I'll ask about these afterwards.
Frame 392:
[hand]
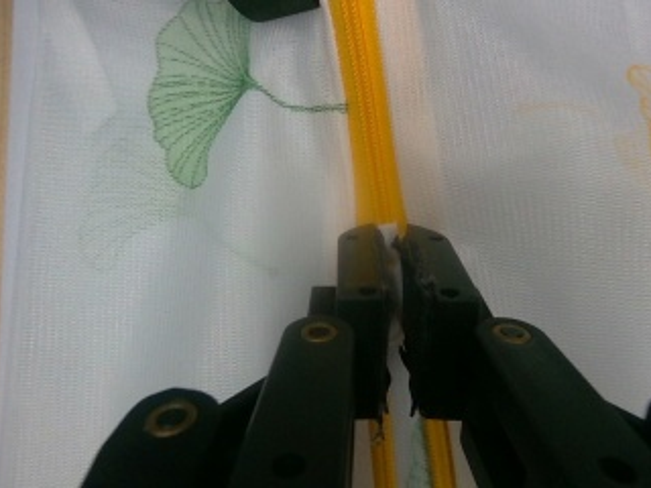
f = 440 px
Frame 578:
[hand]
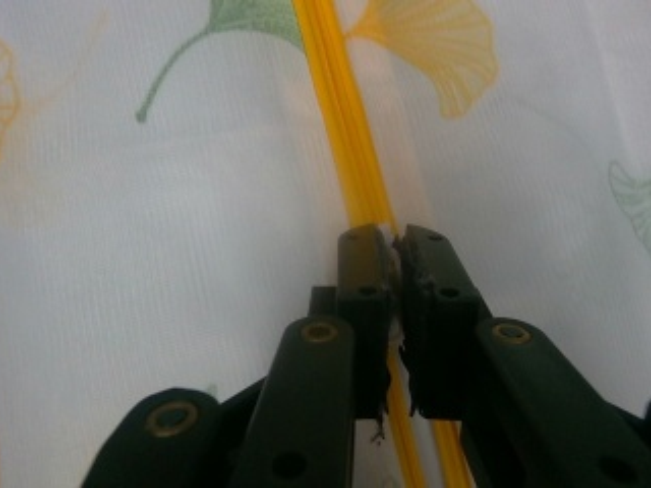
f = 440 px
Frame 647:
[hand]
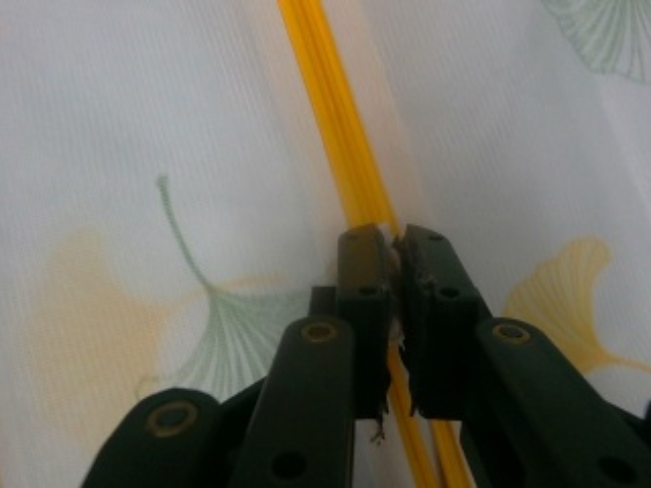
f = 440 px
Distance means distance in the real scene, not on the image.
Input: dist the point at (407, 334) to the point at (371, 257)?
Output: 1.7cm.
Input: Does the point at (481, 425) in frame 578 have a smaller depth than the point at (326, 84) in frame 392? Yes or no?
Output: Yes.
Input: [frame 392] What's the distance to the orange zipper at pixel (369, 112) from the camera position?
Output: 10.9cm.
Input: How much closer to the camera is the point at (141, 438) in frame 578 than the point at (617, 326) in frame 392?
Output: 7.1cm.
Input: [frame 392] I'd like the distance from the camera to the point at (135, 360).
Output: 12.7cm.
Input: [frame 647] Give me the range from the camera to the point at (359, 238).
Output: 9.3cm.
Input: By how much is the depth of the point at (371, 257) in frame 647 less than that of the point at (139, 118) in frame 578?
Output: 3.8cm.
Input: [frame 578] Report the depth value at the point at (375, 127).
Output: 11.2cm.
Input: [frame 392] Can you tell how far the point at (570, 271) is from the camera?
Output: 12.9cm.
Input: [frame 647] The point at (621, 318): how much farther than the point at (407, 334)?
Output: 3.0cm.
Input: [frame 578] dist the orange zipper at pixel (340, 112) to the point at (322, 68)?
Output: 1.3cm.
